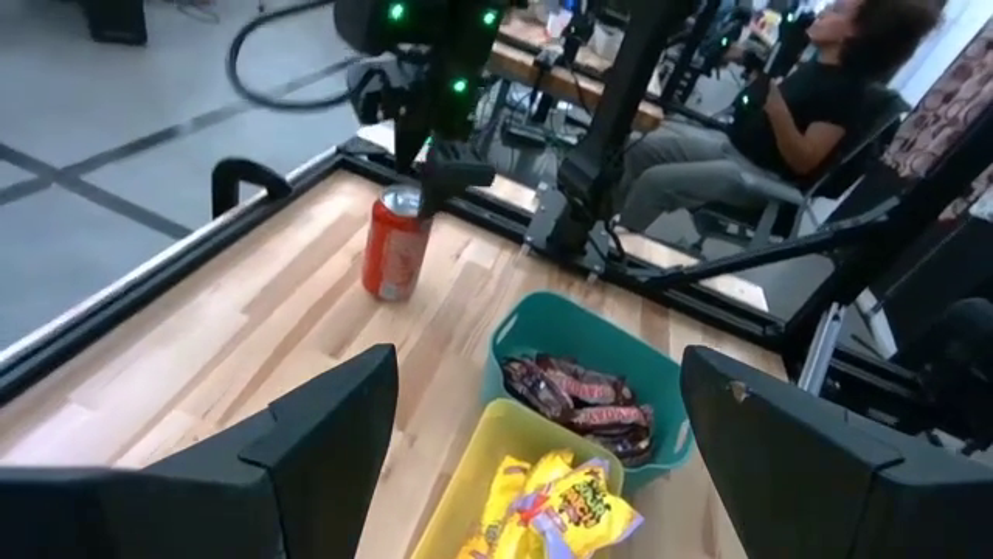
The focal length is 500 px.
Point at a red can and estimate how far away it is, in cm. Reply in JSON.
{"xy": [397, 232], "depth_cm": 52.2}
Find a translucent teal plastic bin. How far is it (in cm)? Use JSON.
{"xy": [550, 326], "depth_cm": 56.8}
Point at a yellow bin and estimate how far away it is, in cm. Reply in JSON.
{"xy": [515, 434], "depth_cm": 44.6}
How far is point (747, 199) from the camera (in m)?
1.698
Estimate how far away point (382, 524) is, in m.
0.395
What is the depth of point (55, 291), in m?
1.445
